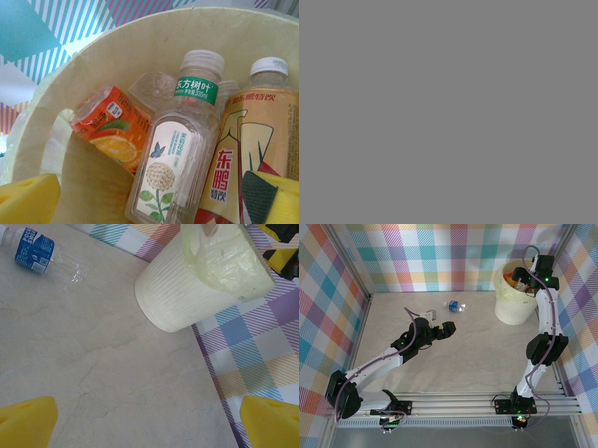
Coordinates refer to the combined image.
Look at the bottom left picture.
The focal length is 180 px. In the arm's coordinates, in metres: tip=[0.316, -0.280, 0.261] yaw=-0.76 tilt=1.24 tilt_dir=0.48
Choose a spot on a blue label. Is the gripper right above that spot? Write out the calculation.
Blue label: pixel (40, 252)
Going straight down, the gripper lands at: (19, 447)
Offset right in the picture ≈ -0.088 m (measured in the arm's xy plane; from this camera angle, the point appears right of the landing spot)
Offset up in the picture ≈ 0.271 m
Picture right, in the arm's axes = (cos(yaw), sin(yaw)) = (cos(-0.76), sin(-0.76)) = (0.725, -0.689)
Picture up, in the arm's axes = (-sin(yaw), cos(yaw)) = (0.689, 0.725)
Move = offset right × picture right + offset up × picture up = -0.088 × (0.725, -0.689) + 0.271 × (0.689, 0.725) = (0.123, 0.257) m
Goal = tip + move = (0.316, -0.280) + (0.123, 0.257) = (0.439, -0.023) m
Distance to move = √(0.123² + 0.257²) = 0.285 m
Lined up (within 0.02 m)? 0.285 ≥ 0.02, so no
